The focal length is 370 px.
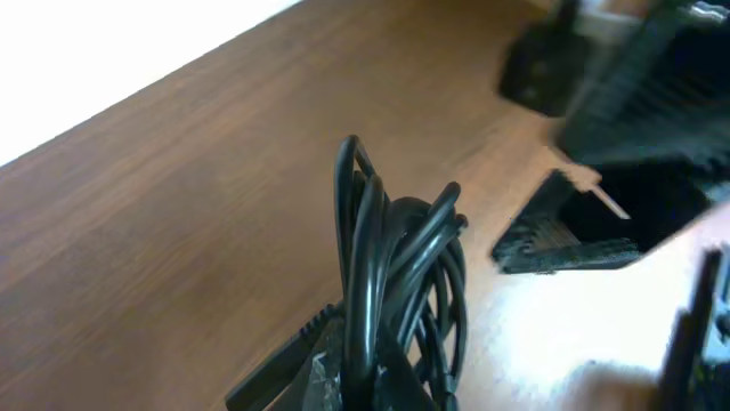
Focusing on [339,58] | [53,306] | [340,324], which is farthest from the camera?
[339,58]

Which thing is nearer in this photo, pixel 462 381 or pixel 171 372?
pixel 171 372

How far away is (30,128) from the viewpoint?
1.424ft

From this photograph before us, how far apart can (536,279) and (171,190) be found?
44.9cm

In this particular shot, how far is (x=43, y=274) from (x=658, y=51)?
51.2 centimetres

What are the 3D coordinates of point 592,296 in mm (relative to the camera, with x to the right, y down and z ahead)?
(270, 107, 437)

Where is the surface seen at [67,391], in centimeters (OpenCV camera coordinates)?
(-26.6, 16.5, 32.8)

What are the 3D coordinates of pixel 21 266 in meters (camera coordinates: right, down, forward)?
(-0.355, 0.062, 0.378)

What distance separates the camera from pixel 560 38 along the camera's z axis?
0.189 metres

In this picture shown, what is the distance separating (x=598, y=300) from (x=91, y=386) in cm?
53.5

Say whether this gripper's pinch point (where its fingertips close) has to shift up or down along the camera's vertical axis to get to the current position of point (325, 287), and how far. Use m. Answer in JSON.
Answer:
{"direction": "down", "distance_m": 0.054}

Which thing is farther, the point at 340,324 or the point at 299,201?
the point at 299,201

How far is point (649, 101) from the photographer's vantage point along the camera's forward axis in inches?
4.67

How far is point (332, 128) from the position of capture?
522mm

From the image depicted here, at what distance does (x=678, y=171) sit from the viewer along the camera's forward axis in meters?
0.169

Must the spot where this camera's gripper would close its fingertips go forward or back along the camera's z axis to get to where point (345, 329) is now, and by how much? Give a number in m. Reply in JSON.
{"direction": "back", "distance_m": 0.018}

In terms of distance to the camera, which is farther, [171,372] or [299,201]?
[299,201]

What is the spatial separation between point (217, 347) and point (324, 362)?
34.1cm

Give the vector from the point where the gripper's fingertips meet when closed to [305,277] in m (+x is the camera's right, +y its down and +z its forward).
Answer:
(-0.065, 0.045, 0.311)

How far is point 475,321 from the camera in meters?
0.404

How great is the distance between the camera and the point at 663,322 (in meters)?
0.431

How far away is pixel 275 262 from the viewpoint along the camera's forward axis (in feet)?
1.351

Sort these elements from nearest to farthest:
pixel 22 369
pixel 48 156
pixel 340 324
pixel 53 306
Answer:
pixel 340 324, pixel 22 369, pixel 53 306, pixel 48 156

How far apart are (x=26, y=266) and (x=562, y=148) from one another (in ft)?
1.623

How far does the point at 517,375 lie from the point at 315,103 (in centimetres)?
43.0

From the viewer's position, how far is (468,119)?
0.562 m

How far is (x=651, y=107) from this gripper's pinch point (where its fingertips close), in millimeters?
116
